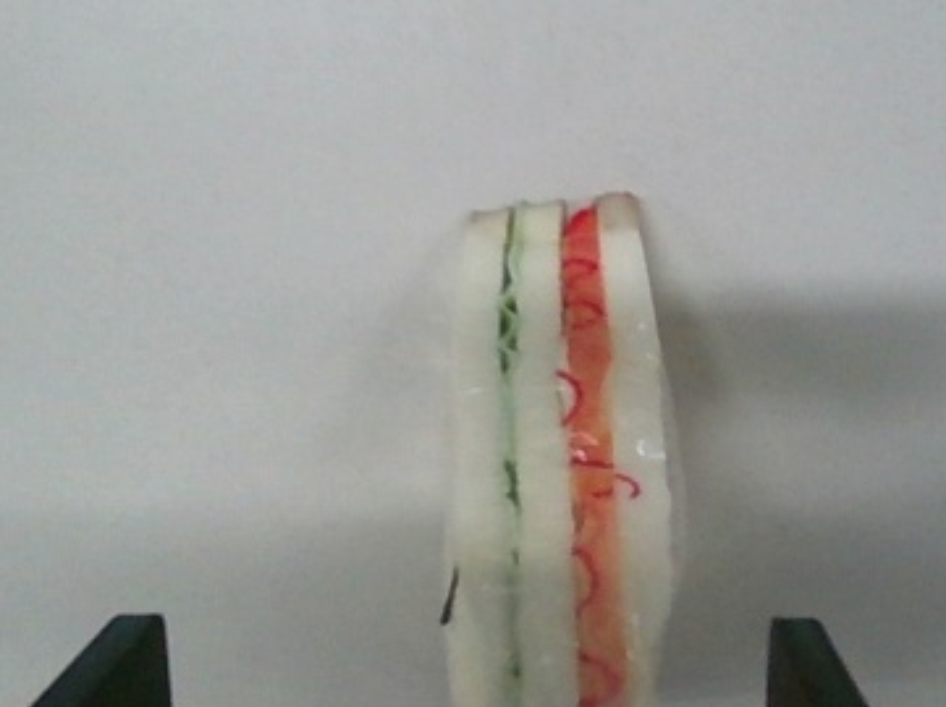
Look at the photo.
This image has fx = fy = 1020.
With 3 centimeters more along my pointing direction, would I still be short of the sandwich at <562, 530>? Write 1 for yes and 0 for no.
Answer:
1
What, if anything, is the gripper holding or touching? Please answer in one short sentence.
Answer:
The gripper is not holding or touching anything.
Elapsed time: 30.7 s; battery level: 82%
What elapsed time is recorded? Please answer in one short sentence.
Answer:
The recorded elapsed time is 30.7 s.
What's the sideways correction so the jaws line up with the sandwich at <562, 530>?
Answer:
right by 1.5 centimeters
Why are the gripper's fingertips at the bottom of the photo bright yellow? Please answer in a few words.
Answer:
They are dark, not yellow.
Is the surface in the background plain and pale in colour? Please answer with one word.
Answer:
Yes
